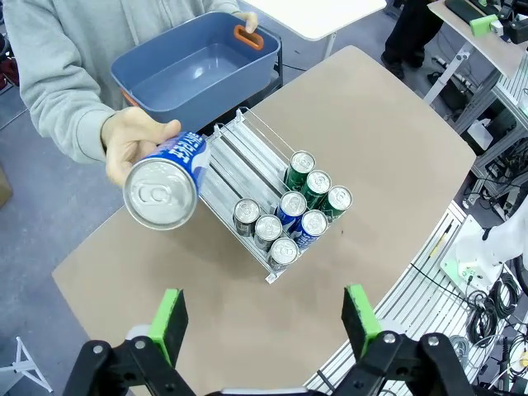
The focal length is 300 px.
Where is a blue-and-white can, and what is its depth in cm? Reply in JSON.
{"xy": [312, 226], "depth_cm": 55.1}
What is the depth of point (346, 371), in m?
0.704
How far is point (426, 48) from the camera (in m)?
2.341
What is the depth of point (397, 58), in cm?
201.8
